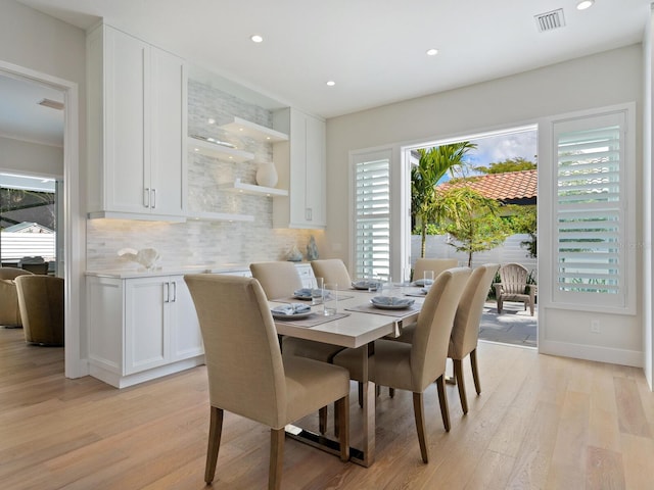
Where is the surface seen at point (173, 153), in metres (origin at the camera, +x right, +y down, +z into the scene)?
(-1.43, -0.85, 3.63)

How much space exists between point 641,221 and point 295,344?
10.6 ft

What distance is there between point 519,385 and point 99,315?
3.41 meters

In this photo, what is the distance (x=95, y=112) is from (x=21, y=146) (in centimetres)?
396

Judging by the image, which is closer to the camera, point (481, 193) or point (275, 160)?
point (275, 160)

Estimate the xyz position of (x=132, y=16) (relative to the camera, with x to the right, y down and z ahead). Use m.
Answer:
(-1.54, -1.80, 3.08)

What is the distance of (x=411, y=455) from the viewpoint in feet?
6.67

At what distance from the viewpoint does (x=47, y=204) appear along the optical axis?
26.3ft

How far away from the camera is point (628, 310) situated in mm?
3529

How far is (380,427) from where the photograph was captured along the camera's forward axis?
7.74 feet

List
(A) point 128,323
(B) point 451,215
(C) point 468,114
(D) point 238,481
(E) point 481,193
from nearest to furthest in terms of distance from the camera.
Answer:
(D) point 238,481
(A) point 128,323
(C) point 468,114
(B) point 451,215
(E) point 481,193

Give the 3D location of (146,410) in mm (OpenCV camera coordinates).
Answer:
(-1205, 1110, 2611)

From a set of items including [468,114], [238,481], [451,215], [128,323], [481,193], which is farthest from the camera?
[481,193]

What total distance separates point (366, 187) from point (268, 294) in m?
2.80

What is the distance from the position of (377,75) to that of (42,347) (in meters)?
4.62

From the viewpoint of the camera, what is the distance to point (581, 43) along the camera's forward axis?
138 inches

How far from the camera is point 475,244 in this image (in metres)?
7.62

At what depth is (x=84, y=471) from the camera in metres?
1.90

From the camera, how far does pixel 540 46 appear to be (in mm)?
3557

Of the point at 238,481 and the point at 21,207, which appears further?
the point at 21,207

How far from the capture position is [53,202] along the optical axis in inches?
320

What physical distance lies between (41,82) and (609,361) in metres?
5.44

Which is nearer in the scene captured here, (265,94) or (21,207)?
(265,94)
